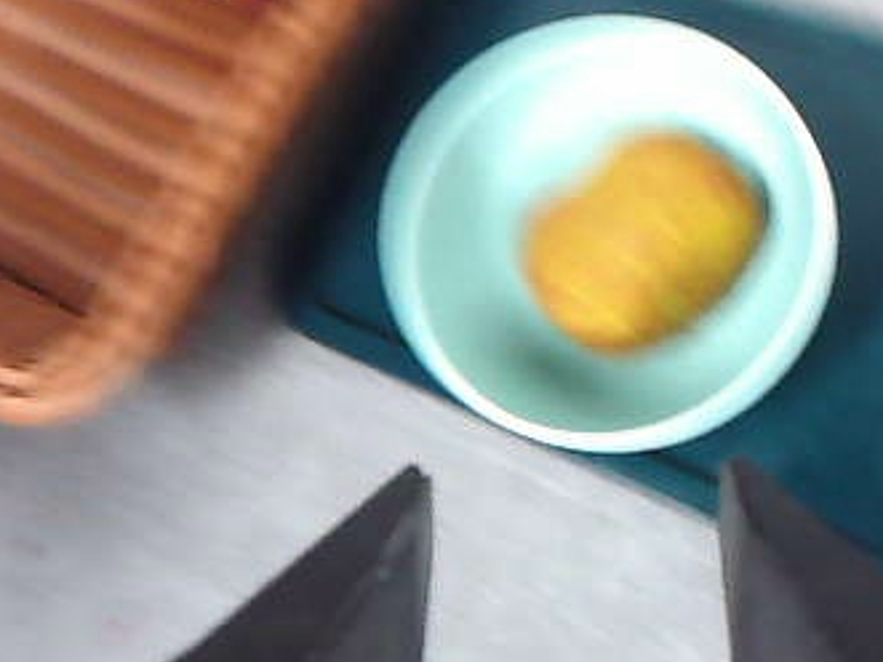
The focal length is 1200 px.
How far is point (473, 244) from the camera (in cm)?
36.1
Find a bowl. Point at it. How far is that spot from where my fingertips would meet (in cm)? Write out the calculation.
Where the fingertips would meet: pixel (580, 504), depth: about 12.3 cm
Bowl: pixel (516, 126), depth: about 36.1 cm
Forward = object depth - fingertip depth = 36.1 - 12.3 = 23.8 cm
Right of the fingertips: about -1.8 cm
Down from the fingertips: about -5.6 cm
Total distance = sqrt(forward^2 + right^2 + down^2) = sqrt(23.8^2 + (-1.8)^2 + (-5.6)^2) = 24.5 cm
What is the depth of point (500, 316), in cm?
36.1
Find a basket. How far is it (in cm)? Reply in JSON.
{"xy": [1, 126], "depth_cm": 44.4}
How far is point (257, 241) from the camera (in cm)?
41.5
